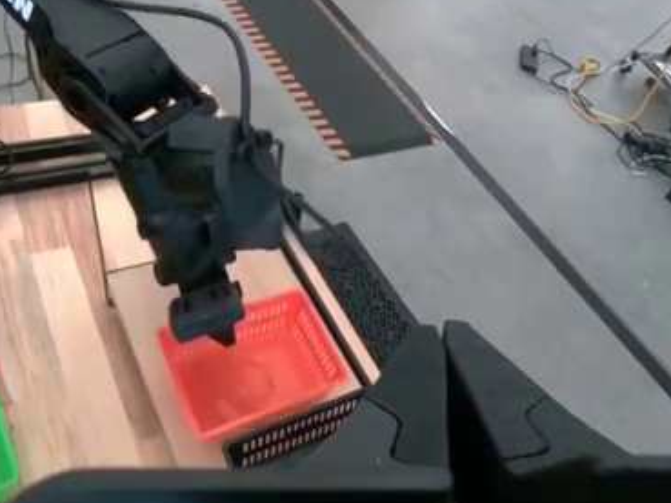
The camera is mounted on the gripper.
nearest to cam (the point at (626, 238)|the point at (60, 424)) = point at (60, 424)
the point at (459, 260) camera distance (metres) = 2.16
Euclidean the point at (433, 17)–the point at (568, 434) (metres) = 3.77
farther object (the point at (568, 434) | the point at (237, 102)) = point at (237, 102)
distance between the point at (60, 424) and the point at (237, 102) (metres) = 2.09
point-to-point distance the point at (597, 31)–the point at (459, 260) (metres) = 2.68
